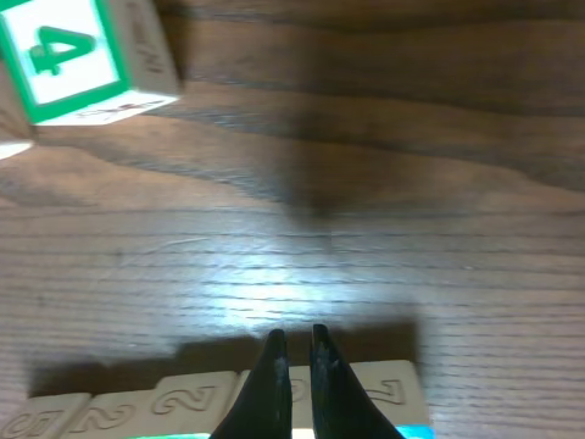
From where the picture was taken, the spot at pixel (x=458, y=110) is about 115 mm away.
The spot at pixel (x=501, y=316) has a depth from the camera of 127 mm.
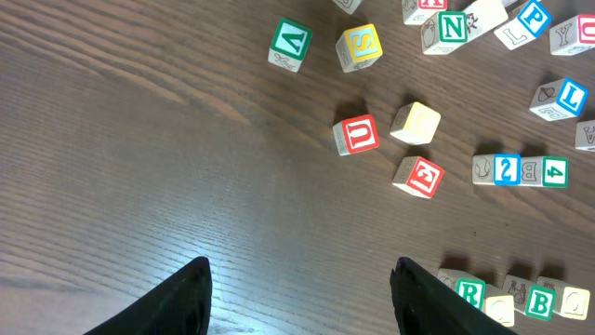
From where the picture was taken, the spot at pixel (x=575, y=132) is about 334 mm away.
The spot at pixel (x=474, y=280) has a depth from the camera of 284 mm.
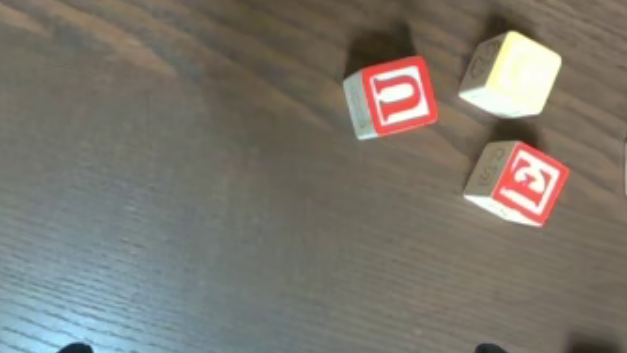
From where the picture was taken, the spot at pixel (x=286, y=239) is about 290 mm away.
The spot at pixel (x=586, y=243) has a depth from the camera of 322 mm.
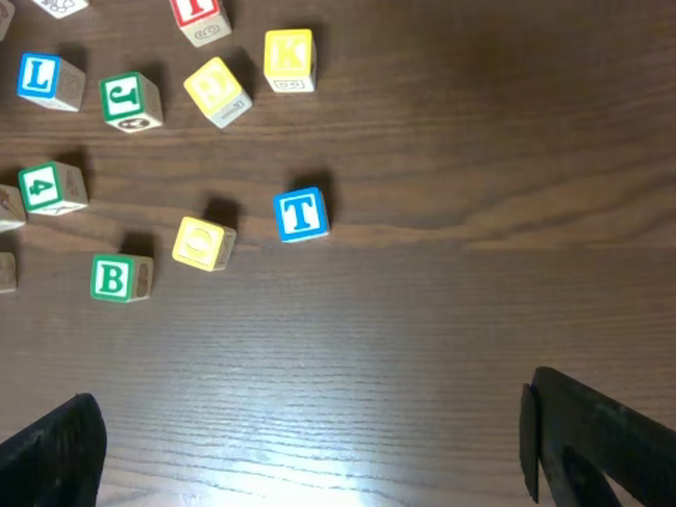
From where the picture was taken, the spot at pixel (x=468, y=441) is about 314 mm away.
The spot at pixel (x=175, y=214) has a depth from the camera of 326 mm.
